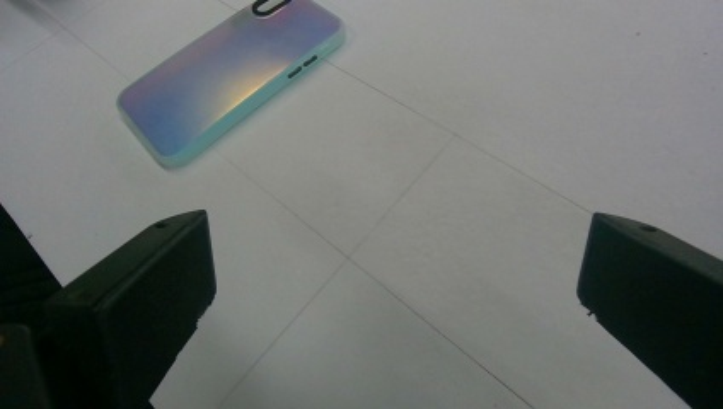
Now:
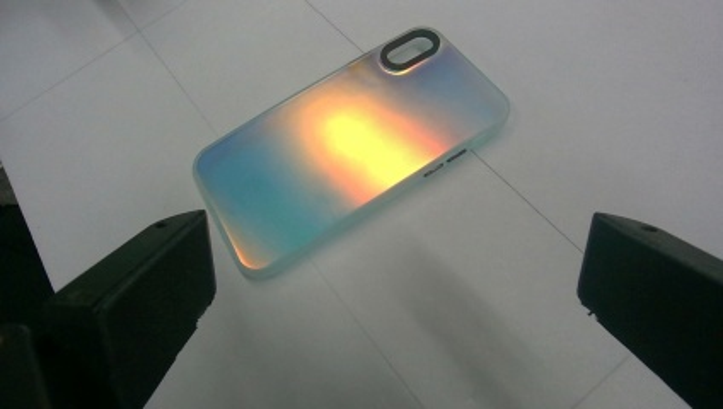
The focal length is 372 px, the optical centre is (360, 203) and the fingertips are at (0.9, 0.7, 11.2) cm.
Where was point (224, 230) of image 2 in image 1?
[143, 139]
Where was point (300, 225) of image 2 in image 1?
[199, 122]
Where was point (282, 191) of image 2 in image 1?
[184, 104]
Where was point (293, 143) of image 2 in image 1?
[191, 74]
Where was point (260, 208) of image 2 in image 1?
[169, 118]
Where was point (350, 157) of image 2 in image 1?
[232, 74]
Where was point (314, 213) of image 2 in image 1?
[208, 113]
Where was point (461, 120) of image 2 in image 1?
[309, 37]
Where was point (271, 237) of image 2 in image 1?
[179, 133]
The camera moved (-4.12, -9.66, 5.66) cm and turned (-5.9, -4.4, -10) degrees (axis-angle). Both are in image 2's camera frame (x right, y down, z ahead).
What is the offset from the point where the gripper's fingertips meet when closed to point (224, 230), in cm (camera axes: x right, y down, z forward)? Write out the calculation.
Same point in image 1: (143, 139)
Lens distortion: small
With the camera's turn undone = (143, 139) rotated by (5.9, 4.4, 10) degrees = (192, 68)
Parallax in y = 68 - 230 = -162 px
Pixels from centre = 68 - 203 = -135 px
Depth = (focal length * move down - pixels from centre * move ahead) / parallax = (372 * (-9.66) - (-135) * 5.66) / (-162) = (-3593.52 - (-764.1)) / (-162) = -2829.42 / (-162) = 17.5 cm
Right of the camera = (x - centre x) * depth / focal length = (224 - 360) * 17.5 / 372 = -6.4 cm
Down from the camera = (y - centre y) * depth / focal length = (230 - 203) * 17.5 / 372 = 1.3 cm
Offset = (right, down, depth) - fingertips = (-6.4, 1.3, 17.5) - (0.9, 0.7, 11.2) = (-7.3, 0.6, 6.3) cm
Between the fingers? no
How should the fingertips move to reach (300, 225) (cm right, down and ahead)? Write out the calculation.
Same point in image 1: (199, 122)
Lens distortion: small
With the camera's turn undone = (199, 122) rotated by (5.9, 4.4, 10) degrees = (247, 59)
Parallax in y = 59 - 225 = -166 px
Pixels from centre = 59 - 203 = -144 px
Depth = (focal length * move down - pixels from centre * move ahead) / parallax = (372 * (-9.66) - (-144) * 5.66) / (-166) = (-3593.52 - (-815.04)) / (-166) = -2778.48 / (-166) = 16.7 cm
Right of the camera = (x - centre x) * depth / focal length = (300 - 360) * 16.7 / 372 = -2.7 cm
Down from the camera = (y - centre y) * depth / focal length = (225 - 203) * 16.7 / 372 = 1.0 cm
Offset = (right, down, depth) - fingertips = (-2.7, 1.0, 16.7) - (0.9, 0.7, 11.2) = (-3.6, 0.3, 5.5) cm
Between the fingers? no
